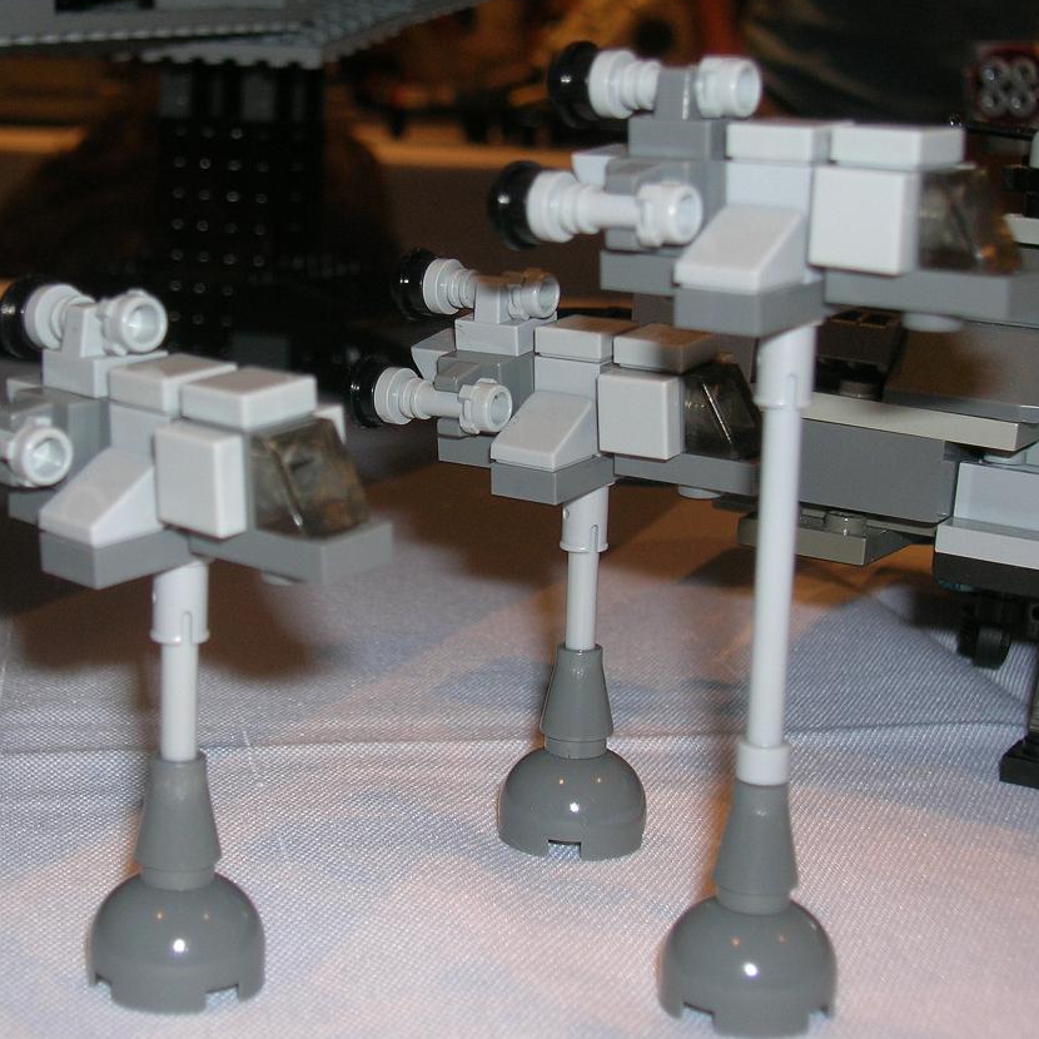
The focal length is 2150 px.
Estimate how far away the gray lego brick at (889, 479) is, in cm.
25.4
